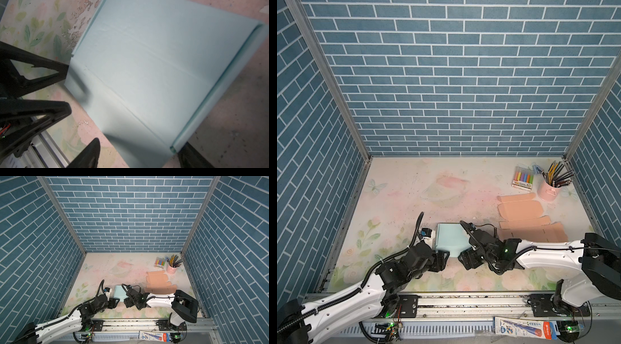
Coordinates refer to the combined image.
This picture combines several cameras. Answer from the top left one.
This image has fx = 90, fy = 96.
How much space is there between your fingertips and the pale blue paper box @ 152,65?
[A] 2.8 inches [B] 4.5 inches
[A] 2.8 inches

